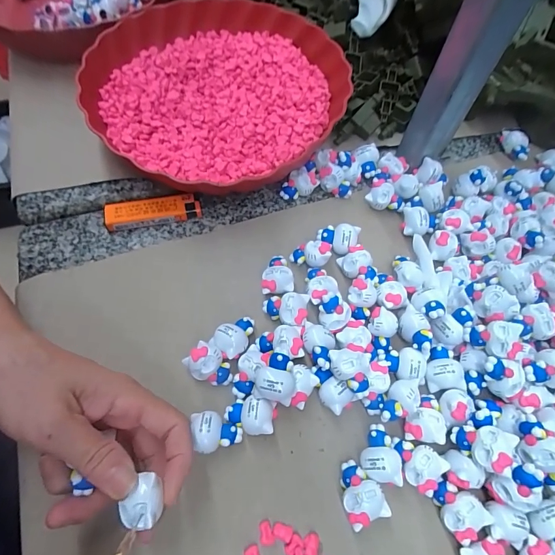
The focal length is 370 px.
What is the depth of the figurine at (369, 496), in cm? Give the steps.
Edge pixels: (343, 462), (370, 523)
Physical span ~ 4.2 cm
Span in the image = sqrt((370 - 343)**2 + (523 - 462)**2) = 67 px
Distance from the camera = focal length * physical span / span in the image = 370 * 4.2 / 67 = 23.2 cm
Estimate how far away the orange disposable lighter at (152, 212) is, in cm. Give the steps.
Edge pixels: (104, 218), (200, 204)
Physical span ~ 8.5 cm
Span in the image = sqrt((200 - 104)**2 + (218 - 204)**2) = 97 px
Distance from the camera = focal length * physical span / span in the image = 370 * 8.5 / 97 = 32.4 cm
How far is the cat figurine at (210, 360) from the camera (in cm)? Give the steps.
Edge pixels: (191, 348), (227, 385)
Physical span ~ 3.6 cm
Span in the image = sqrt((227 - 191)**2 + (385 - 348)**2) = 52 px
Distance from the camera = focal length * physical span / span in the image = 370 * 3.6 / 52 = 25.6 cm
